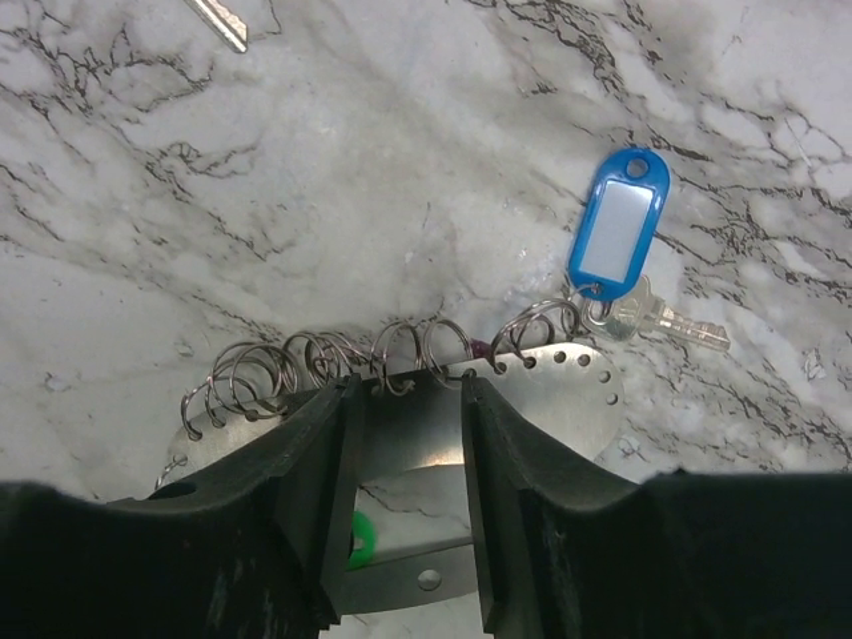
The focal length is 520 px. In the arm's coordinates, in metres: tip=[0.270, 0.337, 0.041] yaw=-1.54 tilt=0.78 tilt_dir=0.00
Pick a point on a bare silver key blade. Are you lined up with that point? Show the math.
Bare silver key blade: pixel (222, 20)
Spot straight below the gripper: (410, 377)
Error right in the image ≈ -0.056 m
Error up in the image ≈ 0.112 m
Image right, in the arm's axes = (cos(yaw), sin(yaw)) = (cos(-1.54), sin(-1.54)) = (0.031, -1.000)
Image up, in the arm's axes = (-sin(yaw), cos(yaw)) = (1.000, 0.031)
Move = error right * image right + error up * image up = -0.056 * (0.031, -1.000) + 0.112 * (1.000, 0.031) = (0.110, 0.059) m
Goal = tip + move = (0.270, 0.337) + (0.110, 0.059) = (0.380, 0.396) m
Distance to move = sqrt(0.110^2 + 0.059^2) = 0.125 m
Lined up (within 0.02 m)? 0.125 >= 0.02, so no
